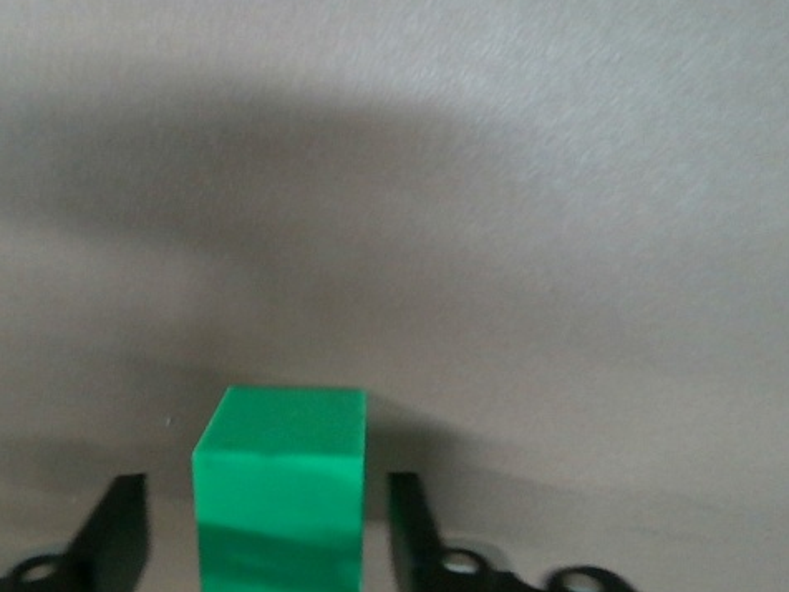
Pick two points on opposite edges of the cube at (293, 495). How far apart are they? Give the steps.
Physical size ~ 3.4 cm
Endpoints: (192, 493), (364, 498)
Apparent size = sqrt((364 - 192)**2 + (498 - 493)**2) = 172 px
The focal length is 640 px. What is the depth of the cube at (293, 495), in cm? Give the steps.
Depth = focal length * physical size / apparent size = 640 * 3.4 / 172 = 12.7 cm
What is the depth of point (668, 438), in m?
0.144
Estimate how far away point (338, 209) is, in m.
0.140
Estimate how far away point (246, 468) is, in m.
0.126
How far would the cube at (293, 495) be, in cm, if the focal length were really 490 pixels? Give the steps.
Depth = focal length * physical size / apparent size = 490 * 3.4 / 172 = 9.7 cm
